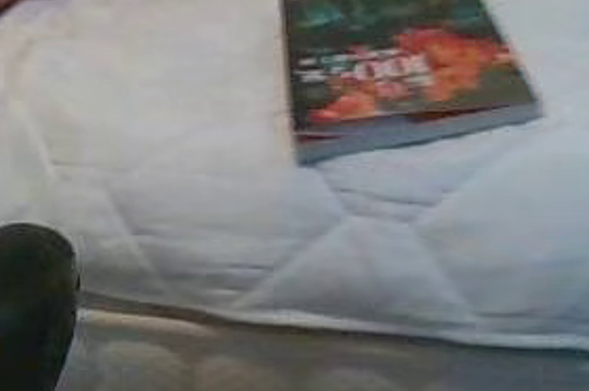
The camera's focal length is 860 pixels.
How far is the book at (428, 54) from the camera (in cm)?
54.8
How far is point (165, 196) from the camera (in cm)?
52.0
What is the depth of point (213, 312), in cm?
49.4
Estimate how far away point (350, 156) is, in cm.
49.6
